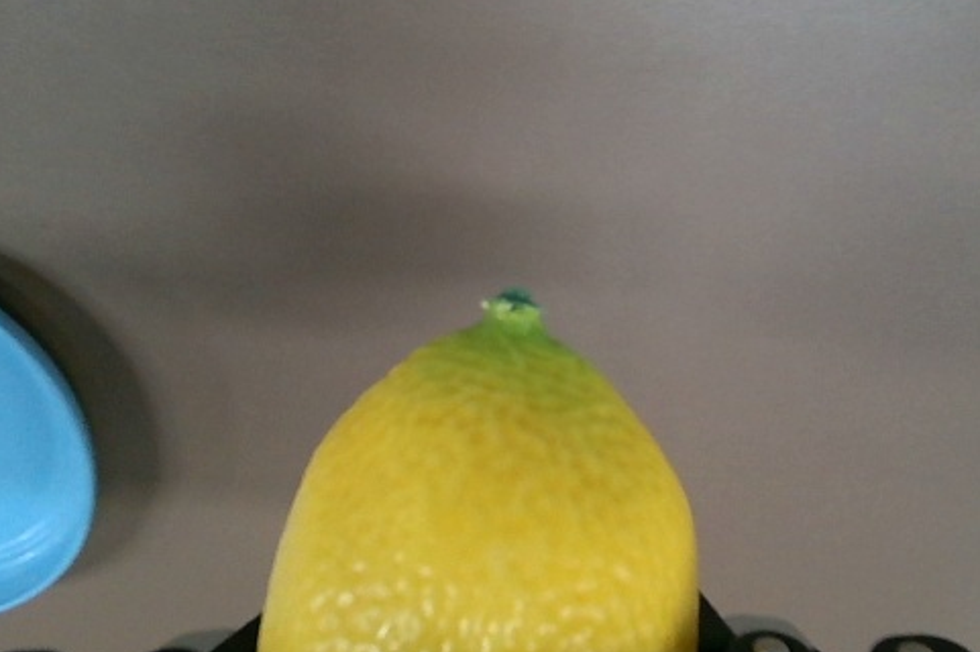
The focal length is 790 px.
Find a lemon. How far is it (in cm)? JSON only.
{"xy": [481, 587], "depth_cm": 8.6}
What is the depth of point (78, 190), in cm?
31.4
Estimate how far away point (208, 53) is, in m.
0.29
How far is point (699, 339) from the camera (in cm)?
33.9
